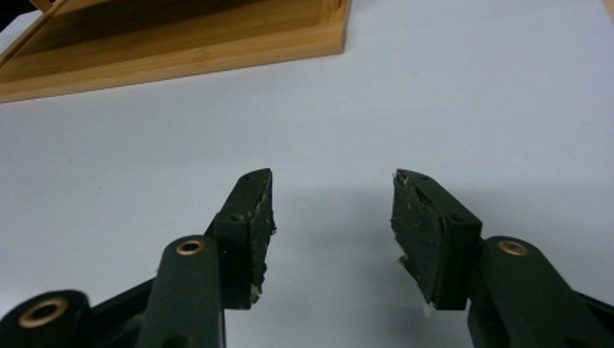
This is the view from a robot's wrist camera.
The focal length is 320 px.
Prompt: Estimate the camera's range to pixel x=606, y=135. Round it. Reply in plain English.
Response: Depth: 13cm.

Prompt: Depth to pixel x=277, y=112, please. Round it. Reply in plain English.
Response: Depth: 20cm.

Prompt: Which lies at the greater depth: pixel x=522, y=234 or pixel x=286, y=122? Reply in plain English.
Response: Pixel x=286, y=122 is further.

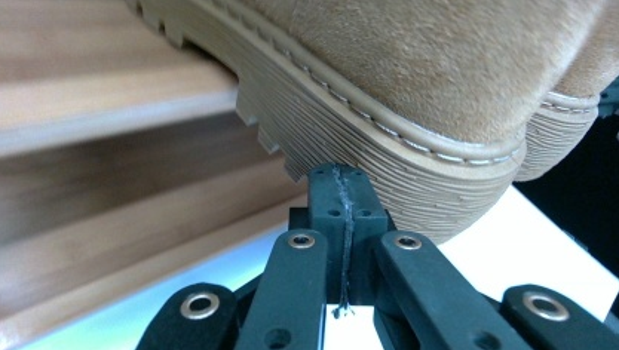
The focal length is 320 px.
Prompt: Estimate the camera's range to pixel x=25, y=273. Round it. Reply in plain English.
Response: Depth: 24cm.

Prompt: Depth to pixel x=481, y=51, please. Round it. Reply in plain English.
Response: Depth: 11cm.

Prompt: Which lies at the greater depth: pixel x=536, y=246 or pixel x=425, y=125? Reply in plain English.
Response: Pixel x=536, y=246 is further.

